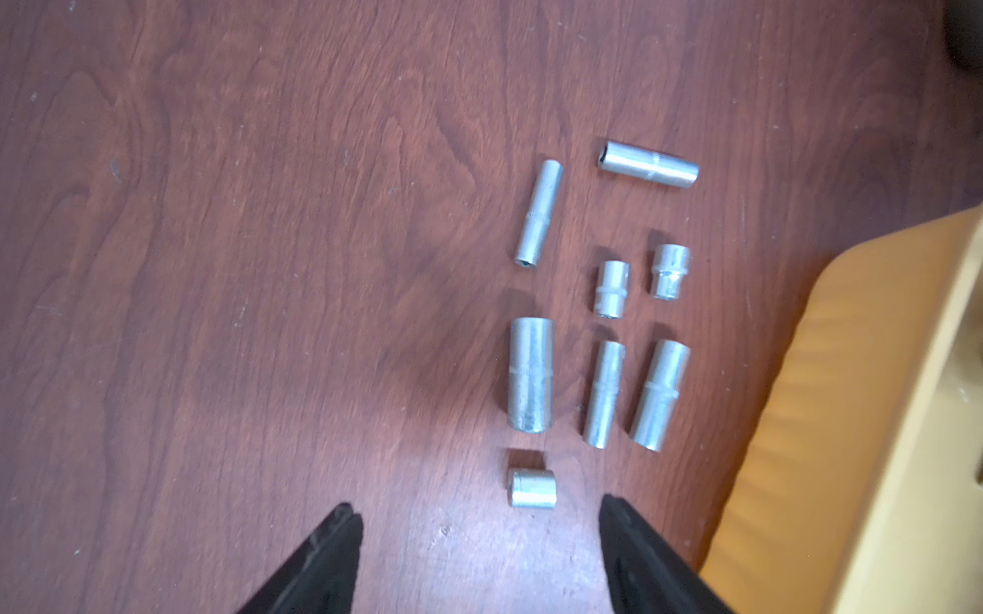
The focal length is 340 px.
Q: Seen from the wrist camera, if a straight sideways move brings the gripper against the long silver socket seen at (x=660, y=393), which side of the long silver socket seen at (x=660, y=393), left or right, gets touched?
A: left
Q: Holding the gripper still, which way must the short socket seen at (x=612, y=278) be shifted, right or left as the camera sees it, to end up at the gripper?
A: left
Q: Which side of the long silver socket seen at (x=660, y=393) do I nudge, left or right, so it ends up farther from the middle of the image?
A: left
